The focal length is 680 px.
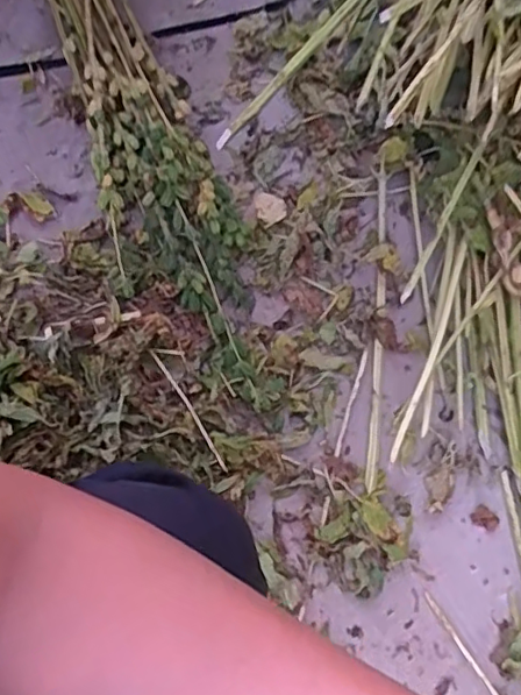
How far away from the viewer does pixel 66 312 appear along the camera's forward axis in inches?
31.99

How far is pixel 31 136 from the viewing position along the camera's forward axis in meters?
0.933

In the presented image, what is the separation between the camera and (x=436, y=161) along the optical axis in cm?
87.8

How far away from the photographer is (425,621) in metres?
0.723

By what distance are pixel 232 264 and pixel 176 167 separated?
0.138 meters

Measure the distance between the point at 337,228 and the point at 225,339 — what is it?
0.216 meters

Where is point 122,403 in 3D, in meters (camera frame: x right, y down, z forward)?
(-0.156, 0.063, 0.754)

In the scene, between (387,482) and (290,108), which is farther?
(290,108)

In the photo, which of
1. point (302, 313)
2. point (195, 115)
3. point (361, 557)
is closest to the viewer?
point (361, 557)

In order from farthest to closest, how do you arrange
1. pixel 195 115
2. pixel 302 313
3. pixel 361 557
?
pixel 195 115, pixel 302 313, pixel 361 557

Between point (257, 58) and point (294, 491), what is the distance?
2.038 ft

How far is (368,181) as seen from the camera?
2.960ft

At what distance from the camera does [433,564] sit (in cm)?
74.6

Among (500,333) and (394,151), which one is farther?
(394,151)

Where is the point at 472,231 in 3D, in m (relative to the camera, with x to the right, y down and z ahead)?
(0.237, -0.130, 0.791)

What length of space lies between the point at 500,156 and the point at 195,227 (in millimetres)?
369

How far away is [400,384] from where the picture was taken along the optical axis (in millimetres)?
818

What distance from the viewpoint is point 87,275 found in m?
0.830

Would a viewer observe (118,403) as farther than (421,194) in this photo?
No

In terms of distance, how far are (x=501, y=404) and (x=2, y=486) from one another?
663mm

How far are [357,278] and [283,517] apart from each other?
0.314 m

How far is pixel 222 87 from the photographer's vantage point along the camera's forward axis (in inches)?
38.17

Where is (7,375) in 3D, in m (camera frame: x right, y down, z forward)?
(-0.269, 0.030, 0.704)
